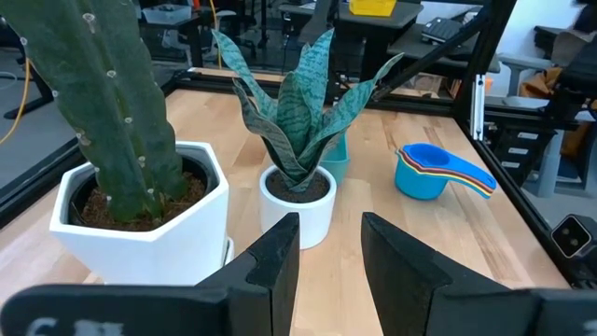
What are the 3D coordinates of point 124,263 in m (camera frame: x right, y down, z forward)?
(-0.132, 0.069, 0.224)

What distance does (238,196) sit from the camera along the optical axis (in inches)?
18.56

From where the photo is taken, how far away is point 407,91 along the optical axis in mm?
851

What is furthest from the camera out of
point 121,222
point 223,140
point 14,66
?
point 14,66

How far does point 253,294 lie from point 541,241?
1.708 feet

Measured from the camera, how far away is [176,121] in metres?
0.632

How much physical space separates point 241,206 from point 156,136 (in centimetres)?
23.8

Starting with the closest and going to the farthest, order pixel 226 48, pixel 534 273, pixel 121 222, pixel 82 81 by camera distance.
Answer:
pixel 82 81 < pixel 121 222 < pixel 226 48 < pixel 534 273

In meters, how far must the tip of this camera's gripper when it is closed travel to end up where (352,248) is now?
0.312

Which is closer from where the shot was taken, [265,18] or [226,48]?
[226,48]

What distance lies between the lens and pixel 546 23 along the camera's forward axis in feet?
9.192

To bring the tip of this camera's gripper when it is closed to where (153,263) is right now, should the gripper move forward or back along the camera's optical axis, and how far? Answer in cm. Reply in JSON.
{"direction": "forward", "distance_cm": 11.1}

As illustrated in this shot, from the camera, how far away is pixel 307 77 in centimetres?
32.9

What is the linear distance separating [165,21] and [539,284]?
2.003 m

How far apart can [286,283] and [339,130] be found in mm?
227

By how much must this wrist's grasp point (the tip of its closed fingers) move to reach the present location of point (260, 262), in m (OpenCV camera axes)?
(-0.019, 0.001, -0.042)

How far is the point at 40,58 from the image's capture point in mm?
169

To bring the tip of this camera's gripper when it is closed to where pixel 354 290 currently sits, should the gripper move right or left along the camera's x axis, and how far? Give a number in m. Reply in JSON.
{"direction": "right", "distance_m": 0.052}

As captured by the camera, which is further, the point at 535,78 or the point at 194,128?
the point at 535,78

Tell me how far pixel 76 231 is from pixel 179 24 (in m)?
1.911

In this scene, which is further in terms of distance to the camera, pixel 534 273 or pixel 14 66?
pixel 14 66

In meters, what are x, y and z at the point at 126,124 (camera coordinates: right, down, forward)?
(-0.117, -0.031, 0.202)

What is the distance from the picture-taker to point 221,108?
70.1 cm

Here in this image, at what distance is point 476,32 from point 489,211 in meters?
0.399

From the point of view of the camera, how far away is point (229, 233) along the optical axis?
1.332ft

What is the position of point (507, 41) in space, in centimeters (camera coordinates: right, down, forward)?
(200.6, -125.7, 289.6)

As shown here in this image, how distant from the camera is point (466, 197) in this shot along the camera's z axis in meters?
0.494
